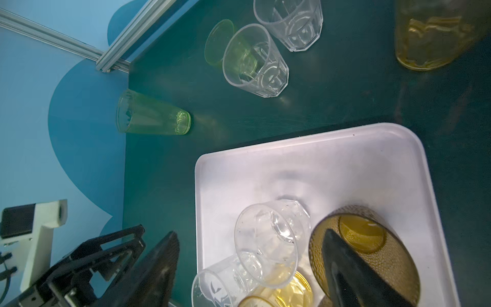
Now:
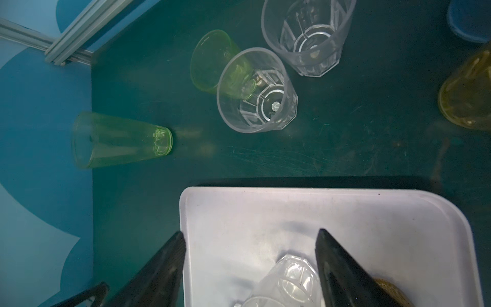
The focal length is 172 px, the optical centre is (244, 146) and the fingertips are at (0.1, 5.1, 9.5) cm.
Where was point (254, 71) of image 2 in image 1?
[252, 48]
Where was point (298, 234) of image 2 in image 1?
[291, 180]
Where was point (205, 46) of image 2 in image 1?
[216, 35]
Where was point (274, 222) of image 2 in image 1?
[271, 174]
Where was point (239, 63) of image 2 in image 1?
[240, 41]
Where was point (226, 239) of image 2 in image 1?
[232, 196]
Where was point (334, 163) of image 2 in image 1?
[318, 117]
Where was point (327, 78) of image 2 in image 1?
[311, 51]
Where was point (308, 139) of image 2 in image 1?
[297, 101]
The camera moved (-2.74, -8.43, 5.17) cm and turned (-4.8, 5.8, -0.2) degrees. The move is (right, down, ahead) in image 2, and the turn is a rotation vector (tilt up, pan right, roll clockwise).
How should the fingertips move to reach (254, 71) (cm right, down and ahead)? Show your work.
Match in image 1: (252, 48)
Lens distortion: small, but non-square pixels can throw off triangulation
Depth ~ 20.5 cm
Right of the camera ~ 1.1 cm
Down from the camera ~ -8.3 cm
From the fingertips = (right, down, depth) - fingertips = (1.1, -8.3, 20.5) - (0.1, 5.1, 9.5) = (1.0, -13.4, 11.0) cm
Between the fingers? no
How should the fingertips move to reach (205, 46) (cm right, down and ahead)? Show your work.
Match in image 1: (216, 35)
Lens distortion: small, but non-square pixels can throw off triangulation
Depth ~ 23.0 cm
Right of the camera ~ -5.2 cm
Down from the camera ~ -12.4 cm
From the fingertips = (right, down, depth) - fingertips = (-5.2, -12.4, 23.0) - (0.1, 5.1, 9.5) = (-5.3, -17.5, 13.5) cm
Between the fingers? no
